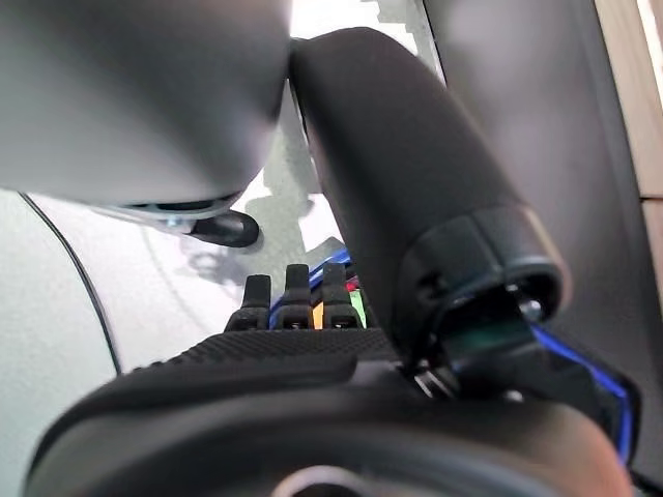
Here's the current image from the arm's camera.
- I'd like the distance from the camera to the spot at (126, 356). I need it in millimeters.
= 523
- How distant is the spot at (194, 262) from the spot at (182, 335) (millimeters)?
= 125
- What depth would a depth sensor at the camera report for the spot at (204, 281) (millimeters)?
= 533
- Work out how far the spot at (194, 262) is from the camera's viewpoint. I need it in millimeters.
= 529
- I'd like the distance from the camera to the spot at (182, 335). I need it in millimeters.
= 534
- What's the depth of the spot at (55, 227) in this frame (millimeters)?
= 495
